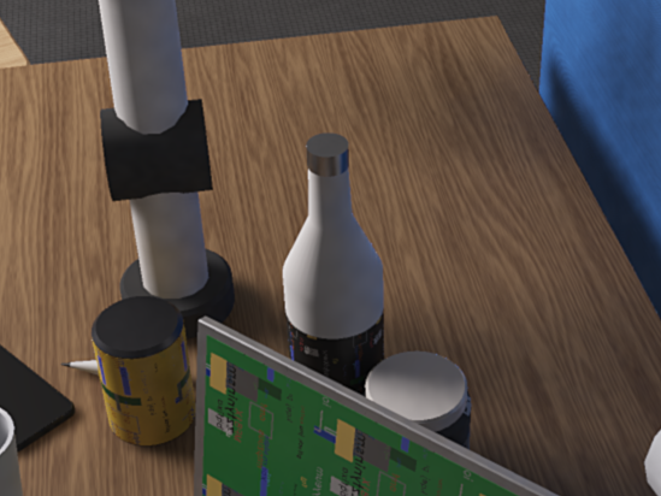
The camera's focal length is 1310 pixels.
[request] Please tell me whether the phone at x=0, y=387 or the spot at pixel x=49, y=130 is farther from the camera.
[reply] the spot at pixel x=49, y=130
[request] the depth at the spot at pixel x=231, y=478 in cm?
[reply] about 98.9 centimetres
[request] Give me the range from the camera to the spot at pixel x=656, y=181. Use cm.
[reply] about 136.0 centimetres
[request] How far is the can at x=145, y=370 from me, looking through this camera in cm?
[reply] about 105.3 centimetres
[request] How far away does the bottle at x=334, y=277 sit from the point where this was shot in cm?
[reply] about 95.9 centimetres
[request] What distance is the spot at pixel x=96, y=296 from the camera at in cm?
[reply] about 126.5 centimetres
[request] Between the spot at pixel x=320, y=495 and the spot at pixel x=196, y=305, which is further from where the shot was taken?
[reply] the spot at pixel x=196, y=305
